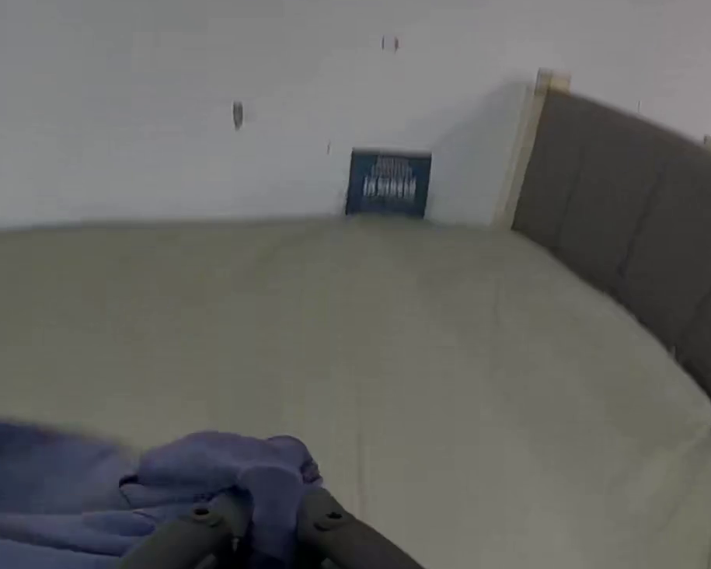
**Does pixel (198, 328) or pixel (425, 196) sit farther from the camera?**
pixel (425, 196)

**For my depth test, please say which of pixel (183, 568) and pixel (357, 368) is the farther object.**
pixel (357, 368)

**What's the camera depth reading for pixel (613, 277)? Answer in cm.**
64.0

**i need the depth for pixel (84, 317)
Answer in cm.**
45.3

